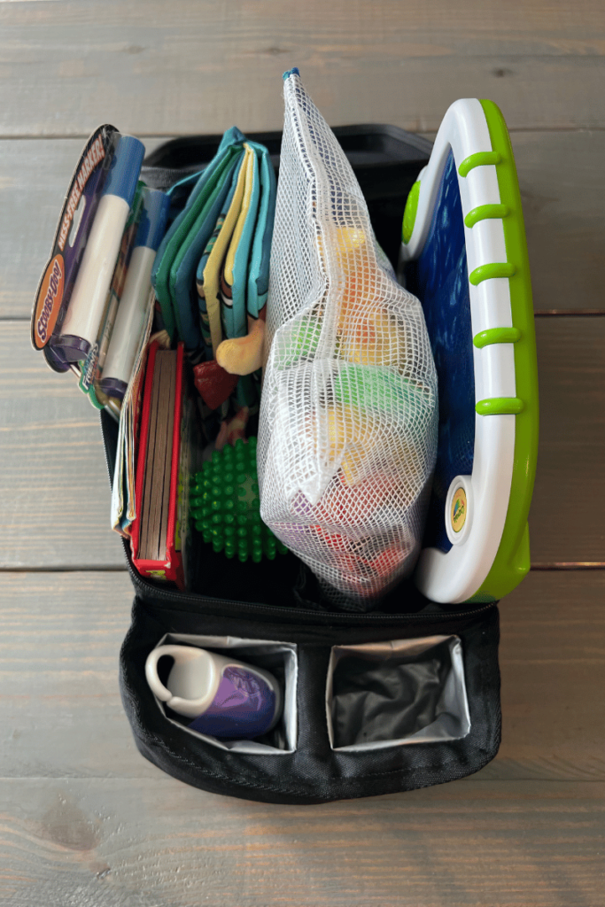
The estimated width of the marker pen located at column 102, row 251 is 0.02 m.
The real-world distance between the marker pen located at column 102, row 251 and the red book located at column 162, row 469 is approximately 0.13 m.
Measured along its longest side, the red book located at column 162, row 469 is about 0.14 m.
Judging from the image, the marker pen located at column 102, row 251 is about 0.13 m long.
